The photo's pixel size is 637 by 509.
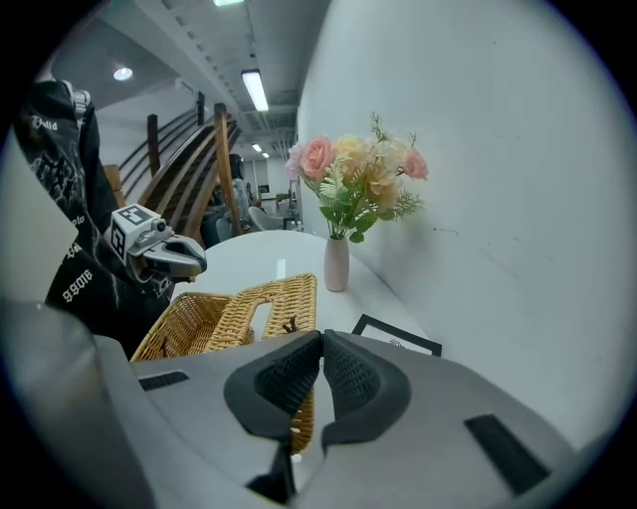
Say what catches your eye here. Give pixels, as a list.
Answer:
- lid (271,304)

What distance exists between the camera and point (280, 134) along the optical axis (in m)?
3.596

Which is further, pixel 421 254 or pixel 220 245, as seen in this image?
pixel 220 245

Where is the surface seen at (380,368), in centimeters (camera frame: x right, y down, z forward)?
(2.7, 5.2, 5.7)

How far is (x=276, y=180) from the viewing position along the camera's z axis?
4267 mm

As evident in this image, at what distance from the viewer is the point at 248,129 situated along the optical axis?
3195 mm

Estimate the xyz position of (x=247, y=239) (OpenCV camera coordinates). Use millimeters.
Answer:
(-357, -78, 678)

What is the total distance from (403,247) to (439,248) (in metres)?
0.088

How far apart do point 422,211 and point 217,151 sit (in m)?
3.129

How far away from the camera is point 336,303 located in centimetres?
32.7

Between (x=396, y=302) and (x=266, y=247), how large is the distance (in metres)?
0.503

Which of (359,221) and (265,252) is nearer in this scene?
(359,221)

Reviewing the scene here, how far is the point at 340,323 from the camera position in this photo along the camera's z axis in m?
0.280

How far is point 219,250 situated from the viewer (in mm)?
587

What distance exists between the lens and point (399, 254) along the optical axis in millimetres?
313

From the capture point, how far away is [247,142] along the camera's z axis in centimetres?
355.3

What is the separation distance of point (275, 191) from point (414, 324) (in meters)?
4.932
